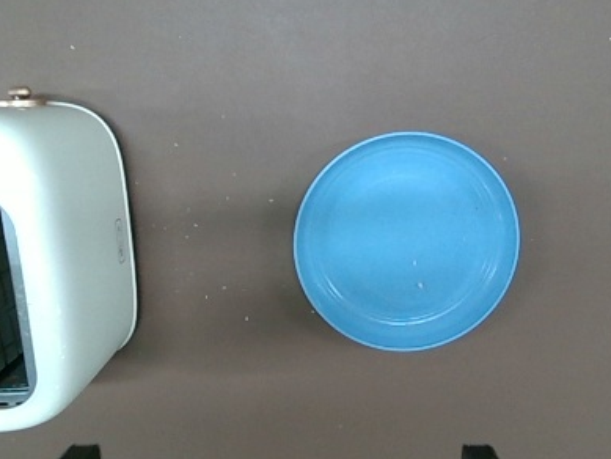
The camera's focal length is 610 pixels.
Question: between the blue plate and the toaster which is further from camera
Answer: Probably the blue plate.

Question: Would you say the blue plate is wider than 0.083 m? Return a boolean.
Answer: true

